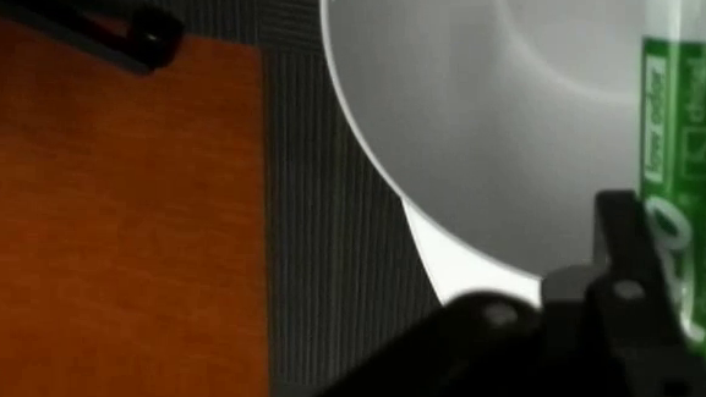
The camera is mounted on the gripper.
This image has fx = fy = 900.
Relative to the camera, the bowl at column 422, row 42 sits at a depth of 313 mm.
The depth of the surface at column 486, row 42 is 325 mm.
The distance between the lens and the marker at column 690, row 115 is 149 mm.
The surface at column 377, row 334 is at a depth of 1403 mm.
The surface at column 104, row 315 is at a depth of 1584 mm.
